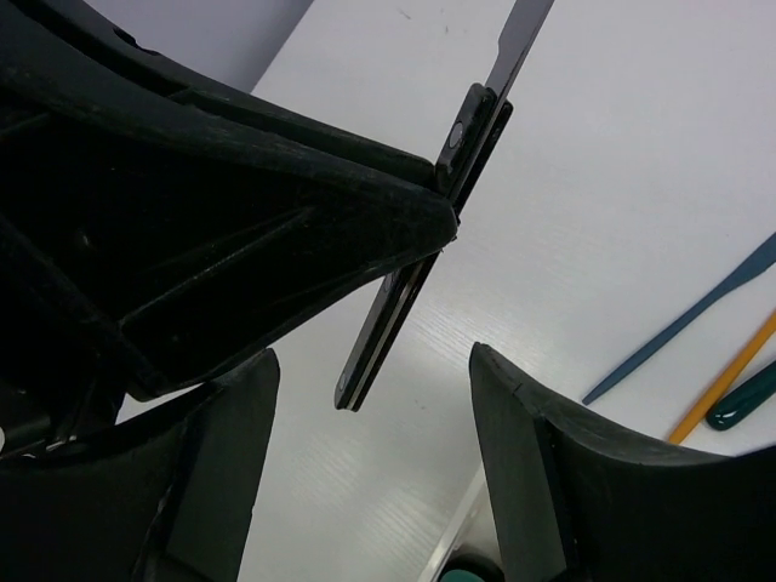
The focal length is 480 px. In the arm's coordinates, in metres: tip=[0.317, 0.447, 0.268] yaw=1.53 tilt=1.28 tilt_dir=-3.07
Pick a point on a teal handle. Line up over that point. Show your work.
Teal handle: pixel (758, 388)
Where the gripper would land: (373, 356)
Gap right in the image ≈ 0.171 m
Gap up in the image ≈ 0.019 m, after correcting for the viewing angle (in raw pixels, the point is below the landing spot)
Image right, in the arm's axes = (cos(yaw), sin(yaw)) = (cos(1.53), sin(1.53)) = (0.041, 0.999)
Image up, in the arm's axes = (-sin(yaw), cos(yaw)) = (-0.999, 0.041)
Move = gap right · image right + gap up · image up = 0.171 · (0.041, 0.999) + 0.019 · (-0.999, 0.041) = (-0.012, 0.172) m
New position = tip + move = (0.317, 0.447) + (-0.012, 0.172) = (0.305, 0.619) m
Distance to move = √((-0.012)² + 0.172²) = 0.172 m
Lined up already (within 0.02 m)? 0.172 ≥ 0.02, so no
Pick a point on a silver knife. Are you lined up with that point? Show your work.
Silver knife: pixel (486, 109)
Where the gripper would land: (373, 356)
Gap right in the image ≈ 0.046 m
Gap up in the image ≈ 0.042 m
Image right, in the arm's axes = (cos(yaw), sin(yaw)) = (cos(1.53), sin(1.53)) = (0.041, 0.999)
Image up, in the arm's axes = (-sin(yaw), cos(yaw)) = (-0.999, 0.041)
Move = gap right · image right + gap up · image up = 0.046 · (0.041, 0.999) + 0.042 · (-0.999, 0.041) = (-0.040, 0.048) m
New position = tip + move = (0.317, 0.447) + (-0.040, 0.048) = (0.277, 0.495) m
Distance to move = √((-0.040)² + 0.048²) = 0.062 m
Lined up (within 0.02 m)? 0.062 ≥ 0.02, so no
